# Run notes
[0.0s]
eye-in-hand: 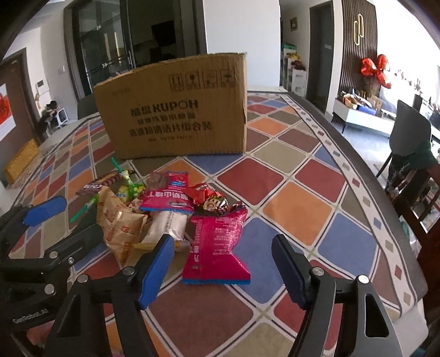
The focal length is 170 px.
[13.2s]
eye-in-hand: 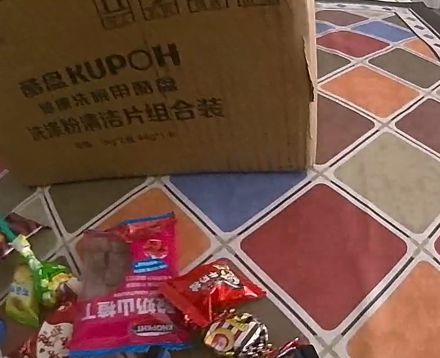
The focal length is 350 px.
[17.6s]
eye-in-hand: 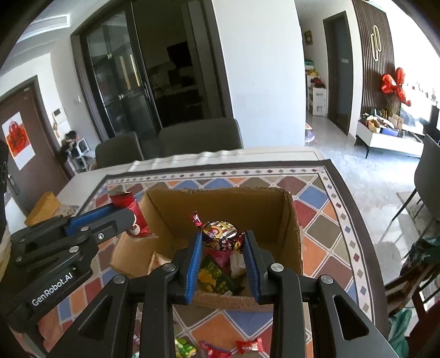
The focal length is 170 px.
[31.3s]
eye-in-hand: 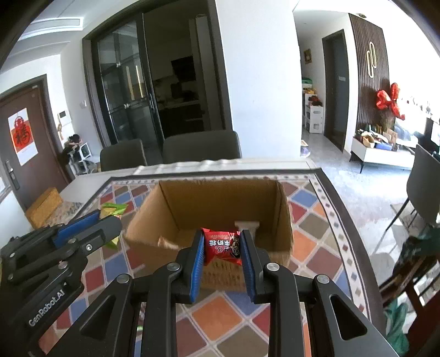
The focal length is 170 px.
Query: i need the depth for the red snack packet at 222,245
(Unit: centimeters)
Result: 11.0 cm.
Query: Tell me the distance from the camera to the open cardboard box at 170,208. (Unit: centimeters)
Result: 35.5 cm.
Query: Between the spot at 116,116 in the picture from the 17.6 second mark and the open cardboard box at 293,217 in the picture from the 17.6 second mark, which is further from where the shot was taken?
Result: The spot at 116,116 in the picture from the 17.6 second mark.
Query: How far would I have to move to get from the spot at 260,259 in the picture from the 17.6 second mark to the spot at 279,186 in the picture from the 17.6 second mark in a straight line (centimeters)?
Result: 38.6 cm.
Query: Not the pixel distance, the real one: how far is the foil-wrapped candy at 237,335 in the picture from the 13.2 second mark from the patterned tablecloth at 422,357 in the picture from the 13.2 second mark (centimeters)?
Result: 8.4 cm.
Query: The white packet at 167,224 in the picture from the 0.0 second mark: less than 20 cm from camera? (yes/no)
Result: Yes.
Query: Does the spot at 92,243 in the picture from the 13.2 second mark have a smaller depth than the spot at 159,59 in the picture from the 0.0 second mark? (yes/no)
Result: Yes.
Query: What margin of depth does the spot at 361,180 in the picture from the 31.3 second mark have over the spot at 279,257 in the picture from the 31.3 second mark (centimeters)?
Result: 142.7 cm.
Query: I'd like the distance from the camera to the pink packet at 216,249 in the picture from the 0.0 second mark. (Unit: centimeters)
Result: 12.6 cm.
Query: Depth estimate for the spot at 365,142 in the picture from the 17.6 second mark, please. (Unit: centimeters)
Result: 155.8 cm.
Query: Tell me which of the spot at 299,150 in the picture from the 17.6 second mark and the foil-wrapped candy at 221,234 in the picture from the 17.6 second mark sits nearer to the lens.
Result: The foil-wrapped candy at 221,234 in the picture from the 17.6 second mark.
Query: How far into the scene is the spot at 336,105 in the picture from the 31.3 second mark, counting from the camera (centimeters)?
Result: 233.6 cm.
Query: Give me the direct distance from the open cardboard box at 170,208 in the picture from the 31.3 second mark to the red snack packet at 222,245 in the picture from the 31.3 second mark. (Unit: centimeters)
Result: 26.9 cm.
